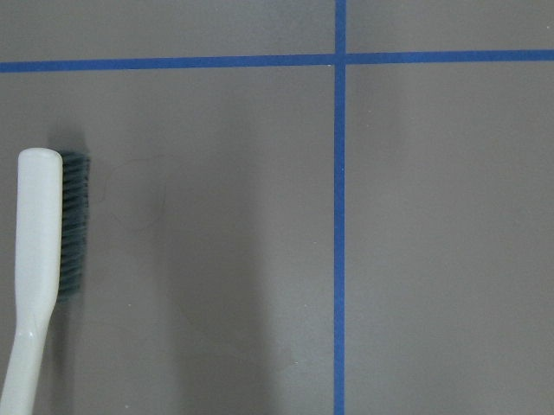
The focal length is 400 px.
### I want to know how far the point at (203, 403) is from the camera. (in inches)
15.4 inches

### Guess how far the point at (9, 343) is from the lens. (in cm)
40.4 centimeters

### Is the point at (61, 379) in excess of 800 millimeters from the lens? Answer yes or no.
no

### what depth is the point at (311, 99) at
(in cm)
37.5 centimeters

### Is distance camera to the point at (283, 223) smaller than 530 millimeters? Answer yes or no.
yes

